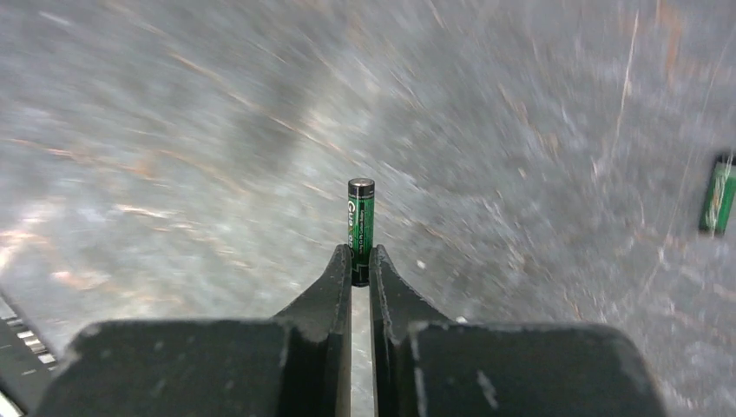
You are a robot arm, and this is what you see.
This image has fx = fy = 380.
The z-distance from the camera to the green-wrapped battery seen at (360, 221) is 14.1 cm.
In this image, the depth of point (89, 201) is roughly 23.7 cm.
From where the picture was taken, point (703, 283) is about 20.1 cm away.
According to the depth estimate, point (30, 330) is 24.9 cm from the camera.
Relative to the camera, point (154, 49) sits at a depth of 22.3 cm.
